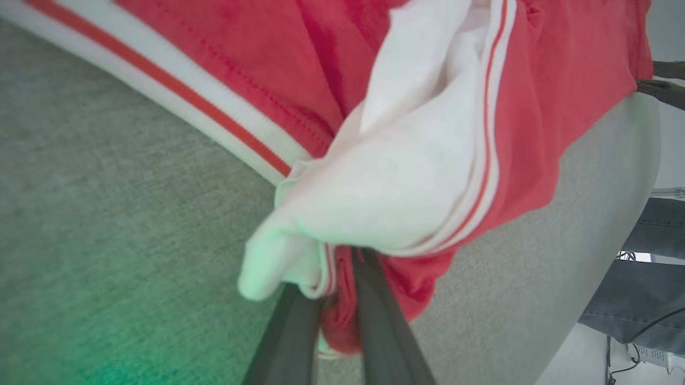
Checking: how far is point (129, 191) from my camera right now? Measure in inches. I'd say 2.5in.
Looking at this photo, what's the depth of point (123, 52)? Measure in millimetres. Point (123, 52) sits about 62mm away.
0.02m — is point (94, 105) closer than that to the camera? No.
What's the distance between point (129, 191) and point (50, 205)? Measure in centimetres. I get 1.5cm.
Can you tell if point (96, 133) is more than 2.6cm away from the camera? Yes.
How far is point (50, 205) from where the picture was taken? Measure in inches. Around 2.1in.
